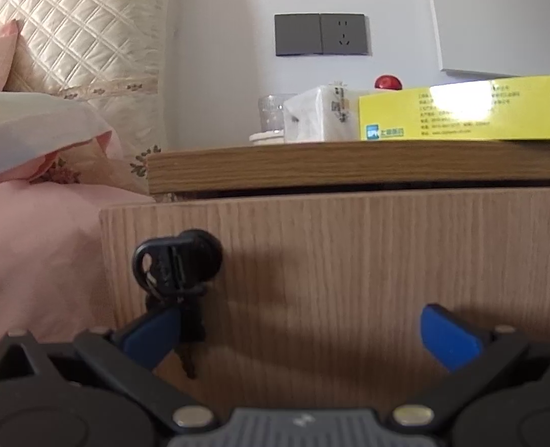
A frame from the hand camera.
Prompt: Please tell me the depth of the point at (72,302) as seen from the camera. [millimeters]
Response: Its depth is about 249 millimeters.

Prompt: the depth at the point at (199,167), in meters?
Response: Roughly 0.217 meters.

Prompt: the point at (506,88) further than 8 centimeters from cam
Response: yep

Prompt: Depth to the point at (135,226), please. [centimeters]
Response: Roughly 15.5 centimeters.

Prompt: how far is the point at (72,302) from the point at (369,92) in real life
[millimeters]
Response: It's about 294 millimeters.

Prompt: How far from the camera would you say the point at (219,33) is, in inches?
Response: I'd estimate 25.0 inches.

